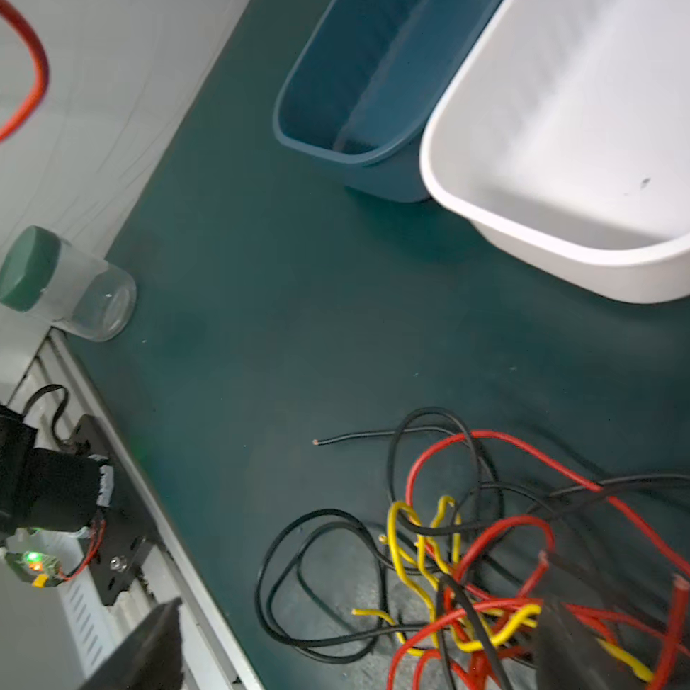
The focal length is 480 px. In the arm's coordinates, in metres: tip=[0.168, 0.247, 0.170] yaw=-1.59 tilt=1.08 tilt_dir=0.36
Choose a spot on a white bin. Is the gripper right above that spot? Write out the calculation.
White bin: at (638, 110)
Spot straight below the gripper: (560, 626)
Gap right in the picture ≈ 0.092 m
Gap up in the picture ≈ 0.237 m
Picture right, in the arm's axes = (cos(yaw), sin(yaw)) = (cos(-1.59), sin(-1.59)) = (-0.019, -1.000)
Picture up, in the arm's axes = (-sin(yaw), cos(yaw)) = (1.000, -0.019)
Move = gap right × picture right + gap up × picture up = 0.092 × (-0.019, -1.000) + 0.237 × (1.000, -0.019) = (0.235, -0.097) m
Target = tip + move = (0.168, 0.247) + (0.235, -0.097) = (0.403, 0.150) m
Distance to move = √(0.235² + (-0.097)²) = 0.254 m
Lined up (within 0.02 m)? 0.254 ≥ 0.02, so no
